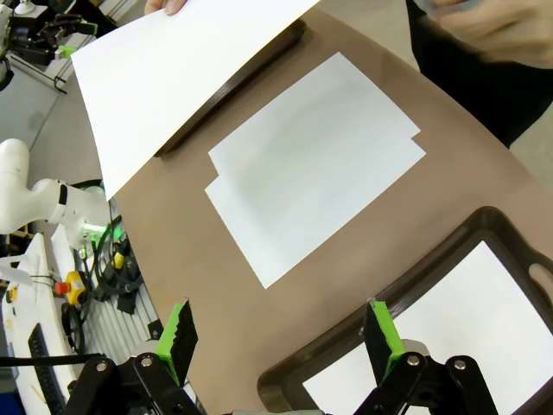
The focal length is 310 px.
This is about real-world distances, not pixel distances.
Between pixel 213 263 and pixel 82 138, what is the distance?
9.090 ft

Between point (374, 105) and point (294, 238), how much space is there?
234 mm

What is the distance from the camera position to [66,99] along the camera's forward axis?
3.006m

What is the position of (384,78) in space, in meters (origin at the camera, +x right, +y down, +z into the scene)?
(0.168, -0.215, 0.440)

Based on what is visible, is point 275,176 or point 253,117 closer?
point 275,176

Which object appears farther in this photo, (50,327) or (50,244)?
(50,244)

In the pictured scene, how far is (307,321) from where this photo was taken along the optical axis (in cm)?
40.2

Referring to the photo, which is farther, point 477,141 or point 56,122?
point 56,122

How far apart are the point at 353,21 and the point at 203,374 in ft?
6.183

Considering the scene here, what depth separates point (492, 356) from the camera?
0.938 feet

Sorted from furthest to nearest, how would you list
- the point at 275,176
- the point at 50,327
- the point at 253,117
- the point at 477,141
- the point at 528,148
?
the point at 528,148 > the point at 50,327 > the point at 253,117 > the point at 275,176 > the point at 477,141

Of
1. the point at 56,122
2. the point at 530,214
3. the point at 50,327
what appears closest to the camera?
the point at 530,214

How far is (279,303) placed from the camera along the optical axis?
425 mm

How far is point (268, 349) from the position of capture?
41.4cm

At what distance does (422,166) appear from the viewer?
387 mm

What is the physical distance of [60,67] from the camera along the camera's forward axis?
2.995m

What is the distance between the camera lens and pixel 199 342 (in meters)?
0.463

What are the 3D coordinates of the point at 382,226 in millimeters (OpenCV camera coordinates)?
(136, 16, 392)

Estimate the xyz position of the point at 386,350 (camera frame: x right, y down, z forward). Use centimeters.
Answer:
(3.8, 4.8, 9.9)

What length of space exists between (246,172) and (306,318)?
24.6 centimetres

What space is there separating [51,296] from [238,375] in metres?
0.832

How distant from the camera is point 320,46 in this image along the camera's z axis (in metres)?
0.507

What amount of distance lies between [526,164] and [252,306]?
128.8 cm
